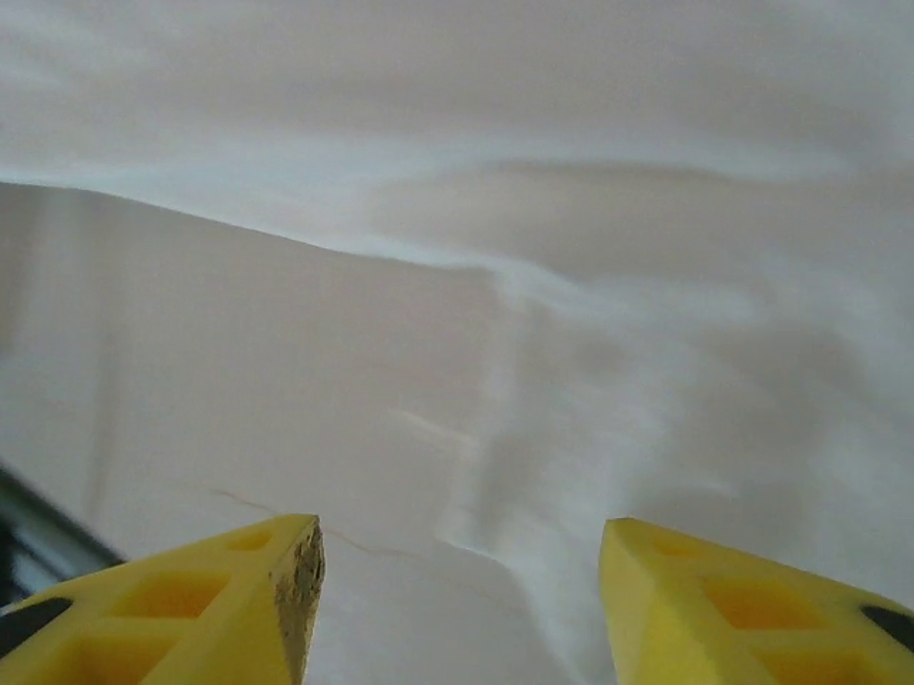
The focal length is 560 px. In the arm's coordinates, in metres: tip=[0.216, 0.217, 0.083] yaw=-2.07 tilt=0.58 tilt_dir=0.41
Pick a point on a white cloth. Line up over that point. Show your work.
White cloth: pixel (703, 360)
Spot straight below the gripper: (571, 441)
Offset right in the picture ≈ 0.032 m
Offset up in the picture ≈ 0.024 m
Picture right, in the arm's axes = (cos(yaw), sin(yaw)) = (cos(-2.07), sin(-2.07)) = (-0.479, -0.878)
Picture up, in the arm's axes = (-sin(yaw), cos(yaw)) = (0.878, -0.479)
Move = offset right * picture right + offset up * picture up = 0.032 * (-0.479, -0.878) + 0.024 * (0.878, -0.479) = (0.006, -0.040) m
New position = tip + move = (0.216, 0.217) + (0.006, -0.040) = (0.222, 0.177) m
Length of the move = sqrt(0.006^2 + (-0.040)^2) = 0.040 m
Lined up already (within 0.02 m)? 0.040 >= 0.02, so no
